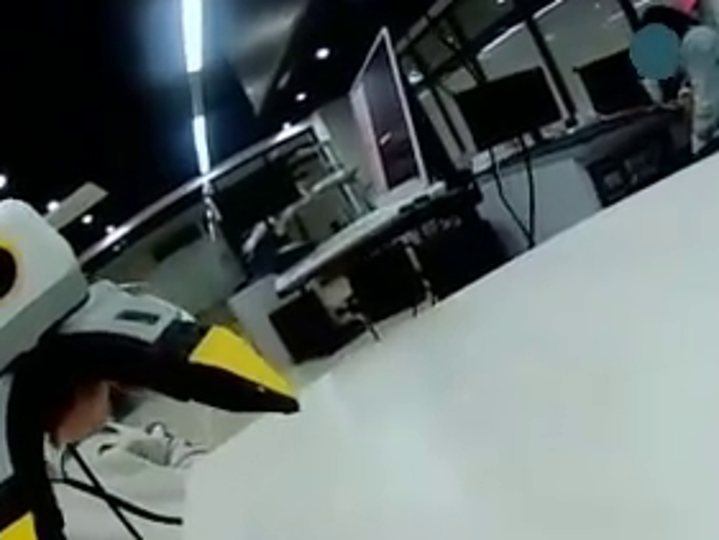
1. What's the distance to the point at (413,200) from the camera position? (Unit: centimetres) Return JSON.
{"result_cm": 72.8}
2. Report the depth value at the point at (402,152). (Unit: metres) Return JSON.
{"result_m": 0.781}
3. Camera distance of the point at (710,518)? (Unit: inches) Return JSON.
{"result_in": 5.8}
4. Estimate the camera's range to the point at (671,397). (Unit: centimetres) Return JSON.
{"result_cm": 23.0}
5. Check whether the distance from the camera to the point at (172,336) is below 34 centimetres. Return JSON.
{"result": true}
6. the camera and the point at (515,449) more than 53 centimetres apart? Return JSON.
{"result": false}
